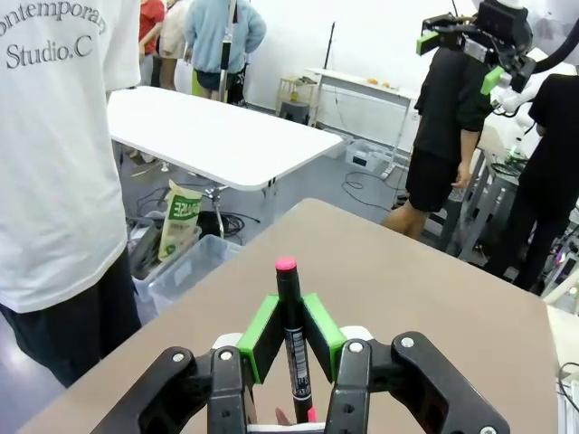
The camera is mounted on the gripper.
Operator: Between the black pen at (291, 339) and point (145, 193), which is at greater depth?
Robot: point (145, 193)
Operator: Give me the range from the camera to point (440, 408). Give it in centimetres. No need to be exact. Write numbers in words.
Robot: eight centimetres
Operator: What is the Euclidean distance between the black pen at (291, 339) and point (440, 408)? Give it in centimetres. No need to be exact. Write numbers in words.
Robot: seven centimetres
Operator: How far from the camera would you say point (393, 311) is? Give it in centimetres. No need to be exact. Write numbers in words.
Robot: forty-seven centimetres
Operator: camera to point (404, 133) longer than camera to point (173, 48)? (Y/N)
Robot: Y
